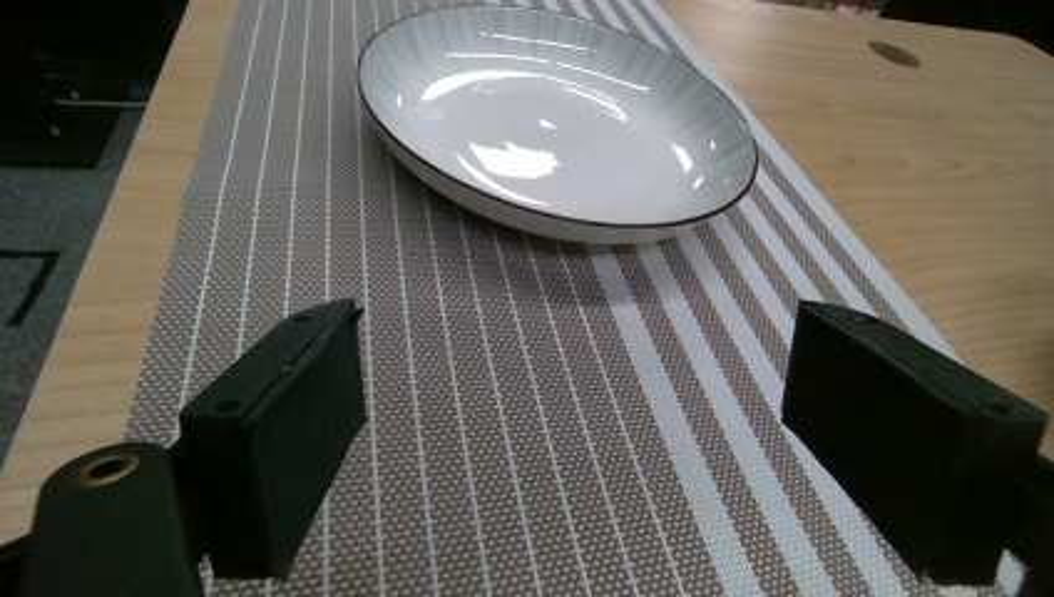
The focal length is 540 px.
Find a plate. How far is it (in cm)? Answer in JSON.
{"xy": [548, 118], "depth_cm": 27.9}
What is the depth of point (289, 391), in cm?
7.0
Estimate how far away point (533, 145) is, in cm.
26.0
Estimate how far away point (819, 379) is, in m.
0.087
